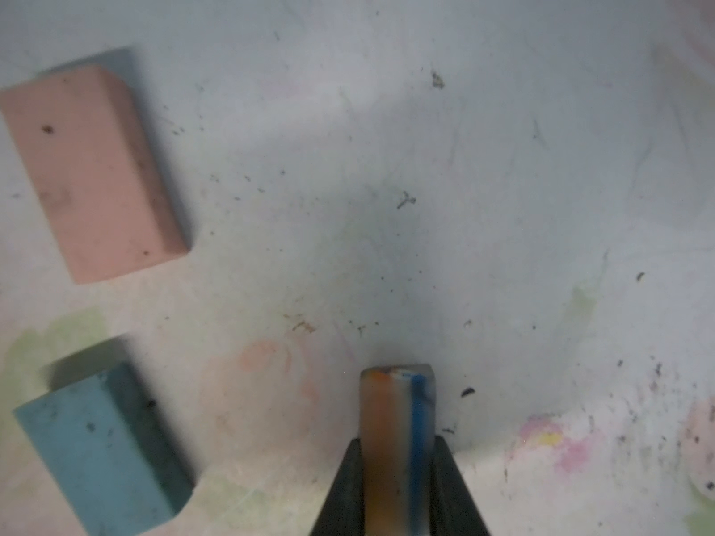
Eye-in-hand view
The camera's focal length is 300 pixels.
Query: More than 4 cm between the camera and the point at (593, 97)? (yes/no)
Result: yes
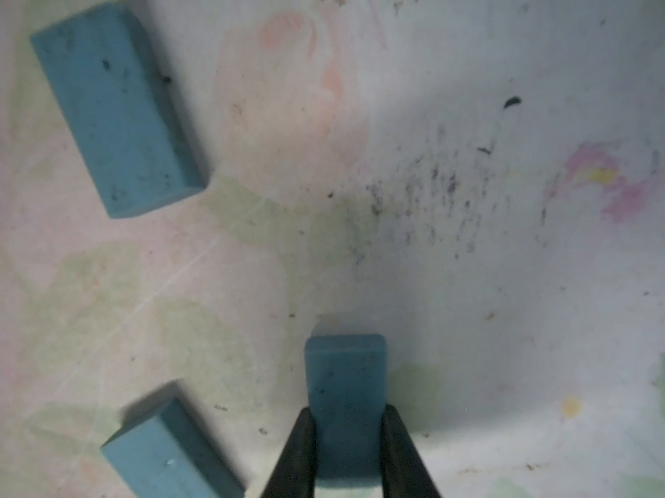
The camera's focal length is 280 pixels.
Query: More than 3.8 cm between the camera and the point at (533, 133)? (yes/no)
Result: yes
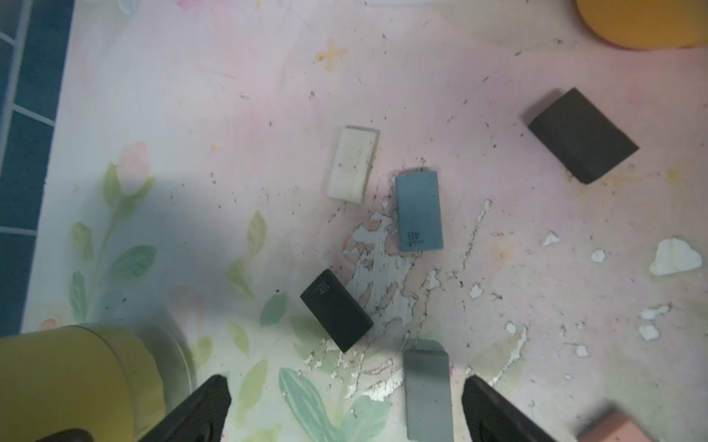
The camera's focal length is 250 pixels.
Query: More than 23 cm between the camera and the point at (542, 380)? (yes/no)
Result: no
